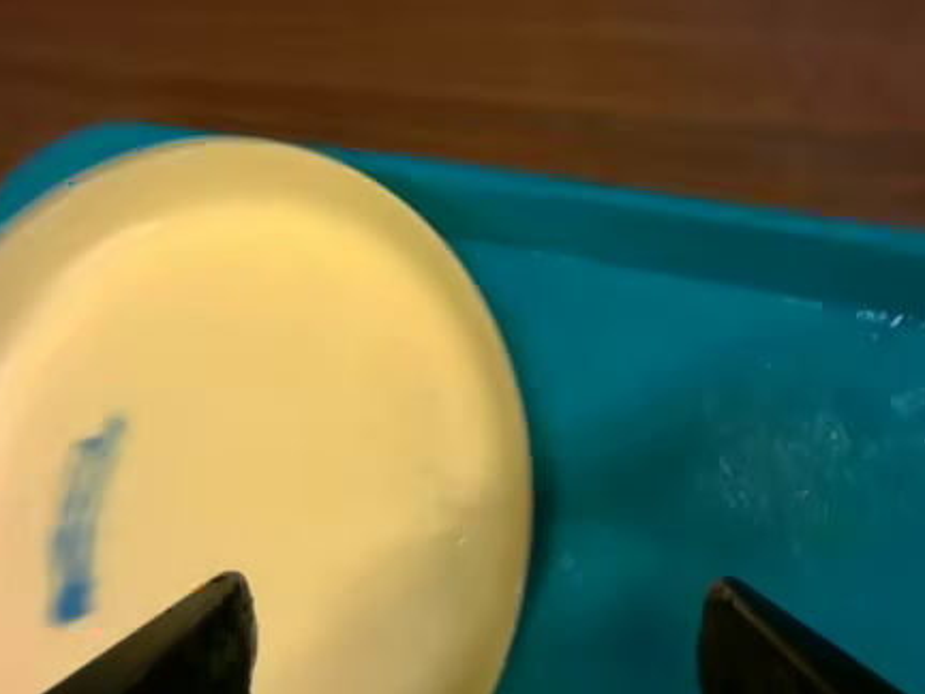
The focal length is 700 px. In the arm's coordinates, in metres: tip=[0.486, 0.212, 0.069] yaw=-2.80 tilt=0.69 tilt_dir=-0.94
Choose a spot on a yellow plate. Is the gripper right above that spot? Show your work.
Yellow plate: pixel (202, 393)
Where the gripper would land: (541, 578)
Error right in the image ≈ -0.091 m
Error up in the image ≈ 0.045 m
Image right, in the arm's axes = (cos(yaw), sin(yaw)) = (cos(-2.80), sin(-2.80)) = (-0.942, -0.335)
Image up, in the arm's axes = (-sin(yaw), cos(yaw)) = (0.335, -0.942)
Move = error right * image right + error up * image up = -0.091 * (-0.942, -0.335) + 0.045 * (0.335, -0.942) = (0.101, -0.012) m
Goal = tip + move = (0.486, 0.212) + (0.101, -0.012) = (0.587, 0.200) m
Distance to move = sqrt(0.101^2 + (-0.012)^2) = 0.102 m
Lined up (within 0.02 m)? 0.102 >= 0.02, so no
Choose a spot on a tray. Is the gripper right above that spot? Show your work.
Tray: pixel (833, 397)
Where the gripper would land: (541, 578)
Error right in the image ≈ 0.065 m
Error up in the image ≈ 0.040 m
Image right, in the arm's axes = (cos(yaw), sin(yaw)) = (cos(-2.80), sin(-2.80)) = (-0.942, -0.335)
Image up, in the arm's axes = (-sin(yaw), cos(yaw)) = (0.335, -0.942)
Move = error right * image right + error up * image up = 0.065 * (-0.942, -0.335) + 0.040 * (0.335, -0.942) = (-0.048, -0.059) m
Goal = tip + move = (0.486, 0.212) + (-0.048, -0.059) = (0.438, 0.153) m
Distance to move = sqrt((-0.048)^2 + (-0.059)^2) = 0.076 m
Lined up (within 0.02 m)? 0.076 >= 0.02, so no
